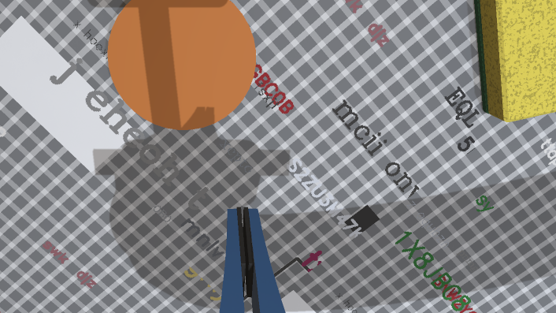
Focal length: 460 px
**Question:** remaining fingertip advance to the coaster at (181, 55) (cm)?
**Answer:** 16.1 centimetres.

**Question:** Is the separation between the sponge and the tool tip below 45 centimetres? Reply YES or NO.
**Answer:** YES.

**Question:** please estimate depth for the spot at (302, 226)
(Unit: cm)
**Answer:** 33.4 centimetres.

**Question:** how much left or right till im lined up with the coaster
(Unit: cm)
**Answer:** Left 2.9 centimetres.

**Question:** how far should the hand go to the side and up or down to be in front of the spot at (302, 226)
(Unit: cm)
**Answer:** Right 5.4 centimetres, down 12.7 centimetres.

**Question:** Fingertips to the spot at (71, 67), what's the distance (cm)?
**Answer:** 19.4 centimetres.

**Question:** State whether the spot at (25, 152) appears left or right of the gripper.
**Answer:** Left.

